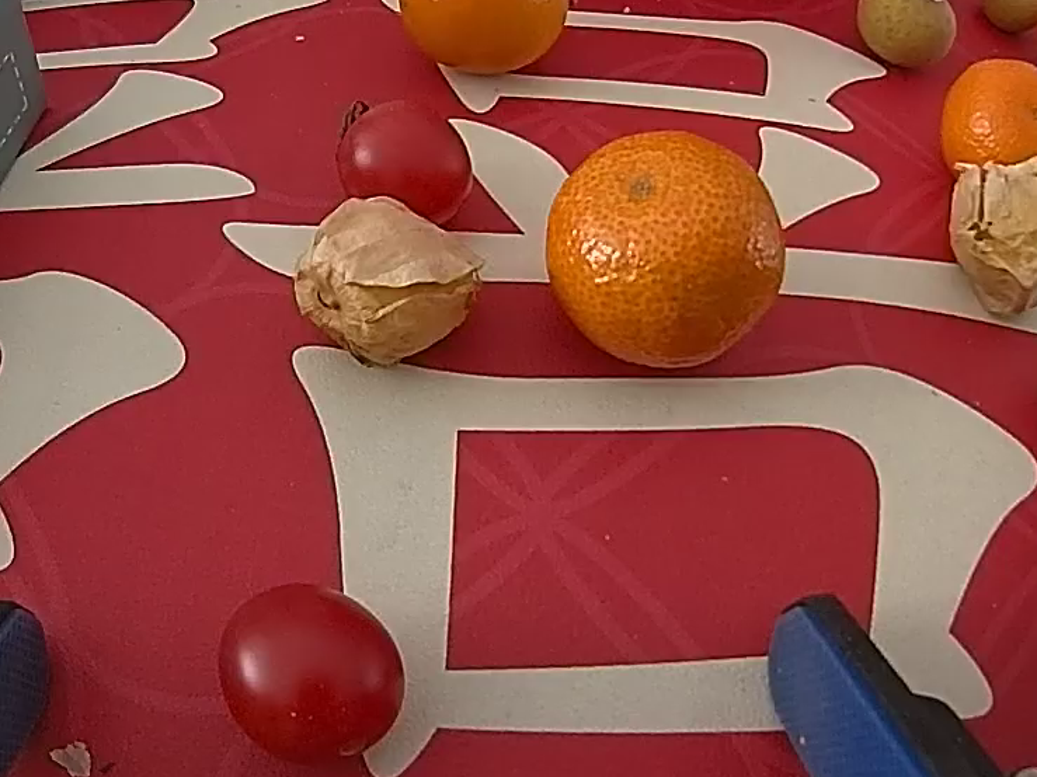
Suppose the small tan fruit at (905, 18) is centered in the frame; which way should the camera turn to center the cherry tomato at (305, 665) instead, left or right?
=> left
If a wiper moved rightward across the whole photo, which would it pass later, the small tan fruit at (905, 18) or the cherry tomato at (305, 665)?
=> the small tan fruit
